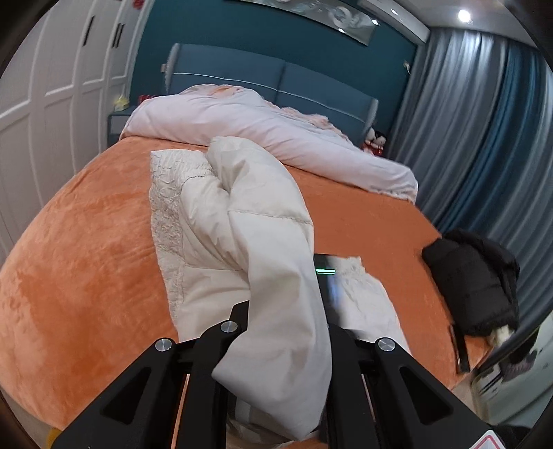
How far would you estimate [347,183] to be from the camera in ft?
3.338

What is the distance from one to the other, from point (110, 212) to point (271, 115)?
2.732ft

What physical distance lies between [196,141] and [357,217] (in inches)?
30.32

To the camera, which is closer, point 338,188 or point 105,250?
point 105,250

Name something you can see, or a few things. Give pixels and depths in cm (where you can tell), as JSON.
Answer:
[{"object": "black jacket", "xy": [474, 280]}, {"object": "orange bed cover", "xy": [86, 249]}, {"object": "pale pink duvet", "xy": [263, 138], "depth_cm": 88.6}, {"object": "blue headboard", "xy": [277, 83], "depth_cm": 146.3}, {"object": "green light", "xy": [325, 270]}, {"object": "large cream padded jacket", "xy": [221, 221]}]

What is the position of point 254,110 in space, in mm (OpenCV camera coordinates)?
(-108, -579, 900)

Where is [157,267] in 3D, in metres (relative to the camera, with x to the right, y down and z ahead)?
(-0.224, 0.066, 0.356)

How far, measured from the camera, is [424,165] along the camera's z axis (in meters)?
1.521

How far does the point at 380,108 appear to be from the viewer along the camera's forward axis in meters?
1.773

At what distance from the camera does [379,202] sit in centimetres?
97.7

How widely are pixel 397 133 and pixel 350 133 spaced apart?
0.639 m

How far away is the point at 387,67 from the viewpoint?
1484mm

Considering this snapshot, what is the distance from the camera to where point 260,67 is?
4.471ft

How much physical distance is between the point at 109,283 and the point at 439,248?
931 millimetres

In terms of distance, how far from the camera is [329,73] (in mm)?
1489

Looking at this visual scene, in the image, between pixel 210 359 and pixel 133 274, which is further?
pixel 133 274

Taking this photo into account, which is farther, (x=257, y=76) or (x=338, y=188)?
(x=257, y=76)

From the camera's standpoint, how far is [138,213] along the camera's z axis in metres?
0.442
